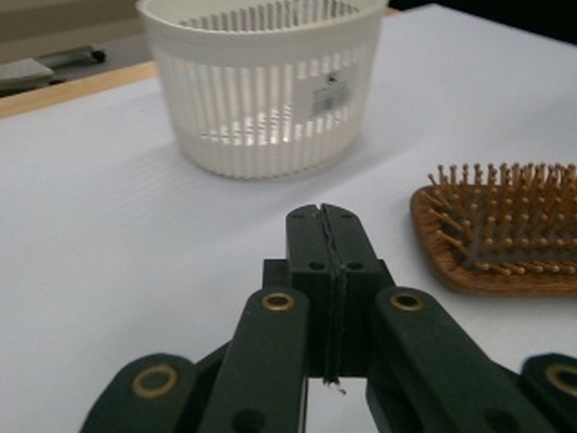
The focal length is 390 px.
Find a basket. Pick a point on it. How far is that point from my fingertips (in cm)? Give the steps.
Where the fingertips would meet: pixel (312, 241), depth ≈ 11.4 cm
Basket: pixel (261, 84), depth ≈ 22.0 cm
Forward = object depth − fingertip depth = 22.0 − 11.4 = 10.6 cm
Right of the fingertips ≈ -2.0 cm
Down from the fingertips ≈ -8.1 cm
Straight-line distance = √(forward² + right² + down²) = √(10.6² + (-2.0)² + (-8.1)²) = 13.5 cm
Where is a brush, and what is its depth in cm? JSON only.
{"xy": [543, 230], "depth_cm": 20.6}
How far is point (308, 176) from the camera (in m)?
0.279
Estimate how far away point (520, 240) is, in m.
0.202
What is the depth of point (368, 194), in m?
0.264
